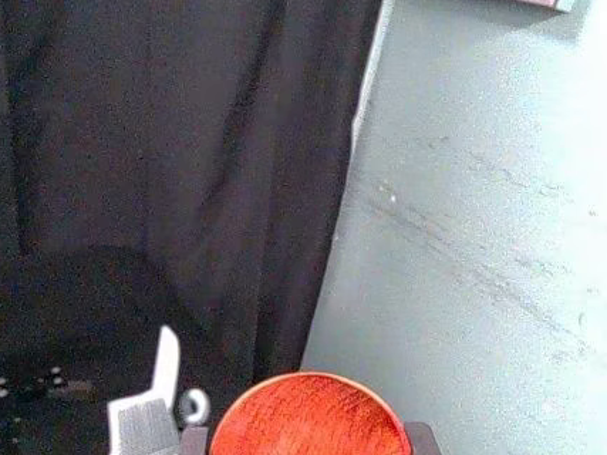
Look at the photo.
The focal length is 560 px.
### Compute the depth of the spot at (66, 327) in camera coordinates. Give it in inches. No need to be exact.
27 inches

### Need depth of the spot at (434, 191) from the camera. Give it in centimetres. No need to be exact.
80 centimetres

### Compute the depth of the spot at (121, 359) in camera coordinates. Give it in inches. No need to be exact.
26 inches

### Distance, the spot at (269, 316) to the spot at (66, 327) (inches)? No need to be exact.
15 inches

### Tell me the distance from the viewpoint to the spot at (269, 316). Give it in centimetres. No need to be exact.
100 centimetres

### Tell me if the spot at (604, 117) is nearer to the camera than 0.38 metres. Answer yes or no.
No

